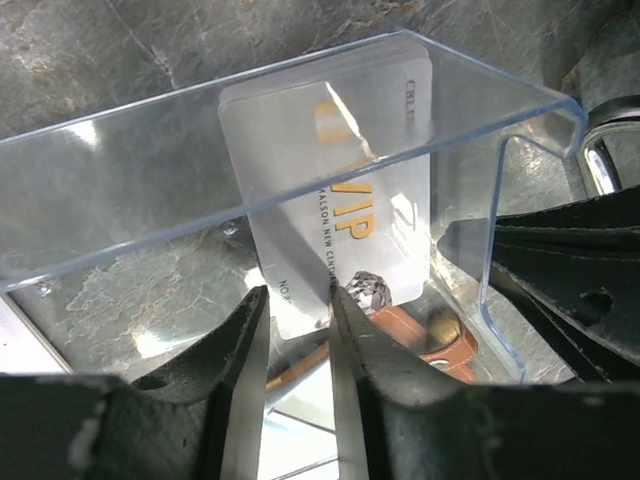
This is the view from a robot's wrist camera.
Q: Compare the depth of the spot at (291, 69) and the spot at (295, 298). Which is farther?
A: spot at (295, 298)
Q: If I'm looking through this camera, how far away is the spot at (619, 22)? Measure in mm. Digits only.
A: 145
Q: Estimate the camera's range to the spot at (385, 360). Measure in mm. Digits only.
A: 85
